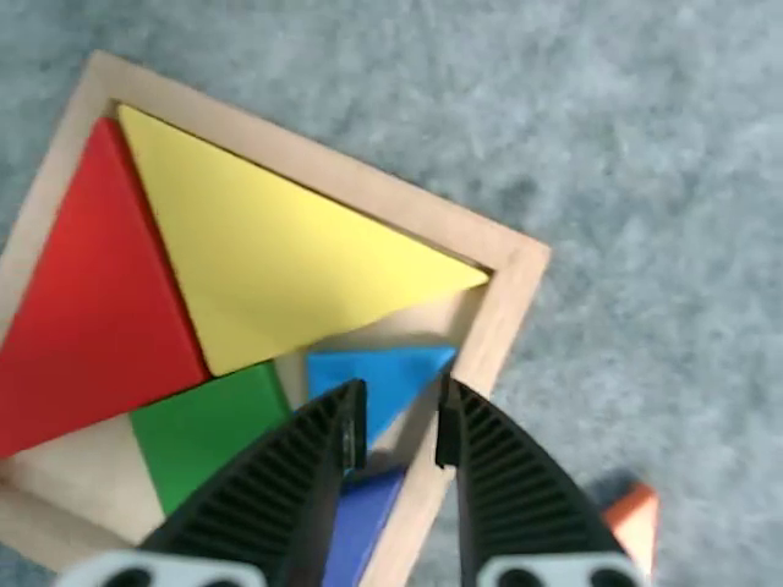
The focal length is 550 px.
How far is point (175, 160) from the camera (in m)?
0.132
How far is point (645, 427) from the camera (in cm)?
13.4
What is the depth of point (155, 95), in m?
0.133
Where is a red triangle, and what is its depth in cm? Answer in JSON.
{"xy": [102, 343], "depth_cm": 13.1}
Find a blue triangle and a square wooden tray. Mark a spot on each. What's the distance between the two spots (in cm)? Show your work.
Blue triangle: at (398, 373), depth: about 12.9 cm
Square wooden tray: at (77, 494), depth: about 14.0 cm
Difference in the image plane: about 8.7 cm
Depth difference = 14.0 - 12.9 = 1.1 cm
Distance = sqrt(difference in the image plane^2 + depth difference^2) = sqrt(8.7^2 + 1.1^2) = 8.8 cm
